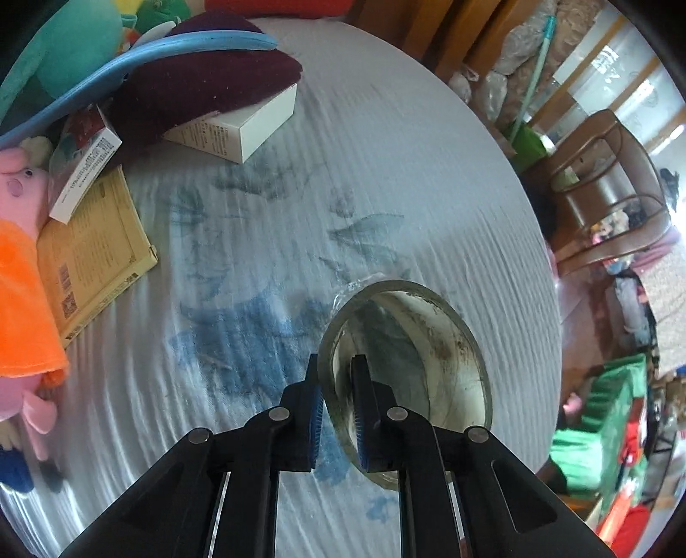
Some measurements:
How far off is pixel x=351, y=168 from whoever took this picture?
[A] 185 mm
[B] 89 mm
A

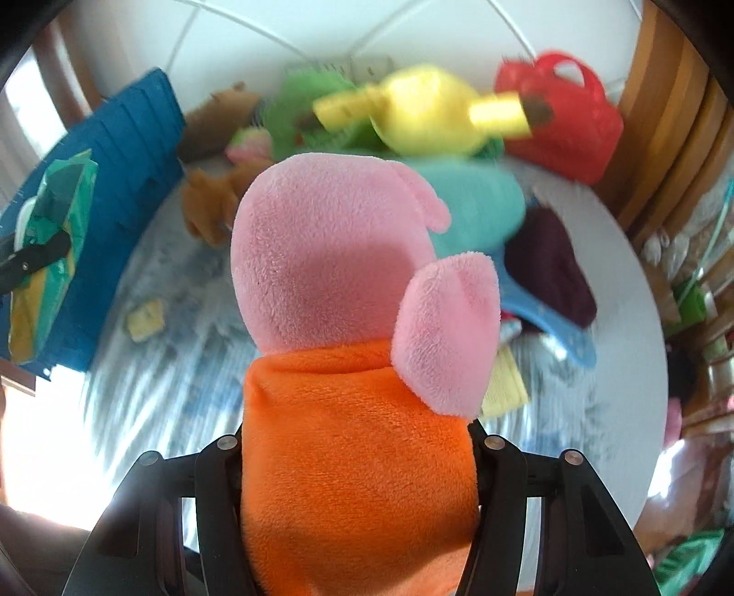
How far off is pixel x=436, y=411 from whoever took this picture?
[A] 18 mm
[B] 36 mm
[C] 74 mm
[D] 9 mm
C

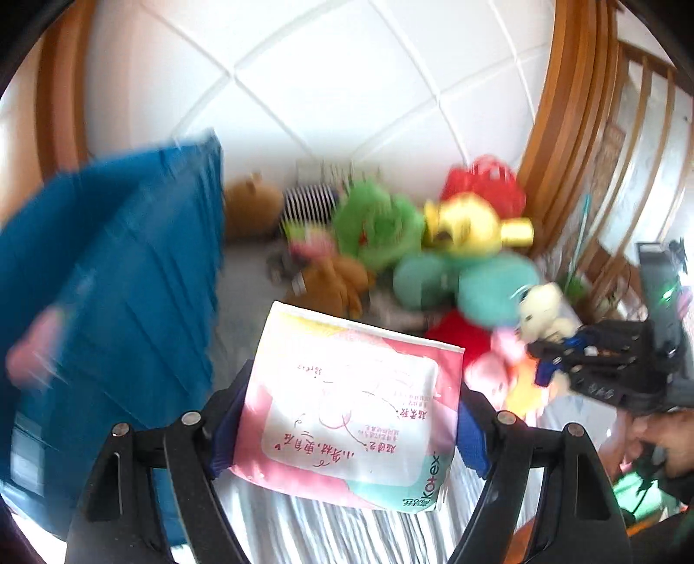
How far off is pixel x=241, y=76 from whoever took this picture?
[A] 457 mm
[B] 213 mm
A

